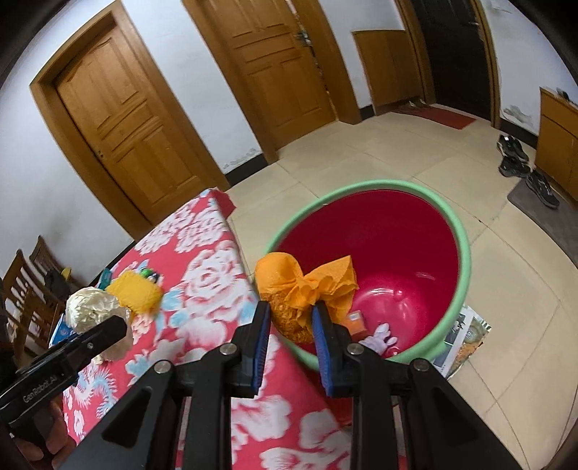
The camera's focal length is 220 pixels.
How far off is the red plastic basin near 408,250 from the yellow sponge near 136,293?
Approx. 40.3 centimeters
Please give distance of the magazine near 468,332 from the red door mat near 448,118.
Approx. 203.0 centimeters
